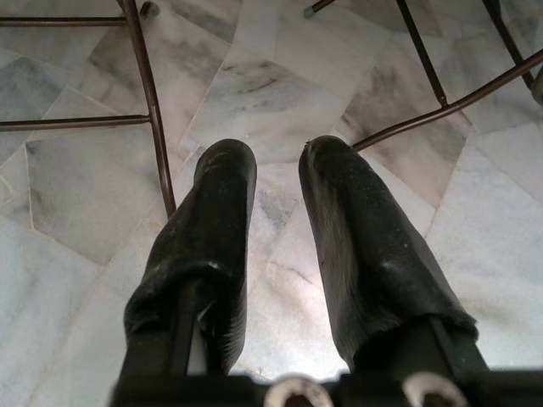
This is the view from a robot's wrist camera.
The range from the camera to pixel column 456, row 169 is 85.0 centimeters.
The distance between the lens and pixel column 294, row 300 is 68.7 centimeters.
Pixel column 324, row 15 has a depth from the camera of 96.5 centimeters.
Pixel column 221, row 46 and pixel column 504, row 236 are 85.1 centimeters apart.
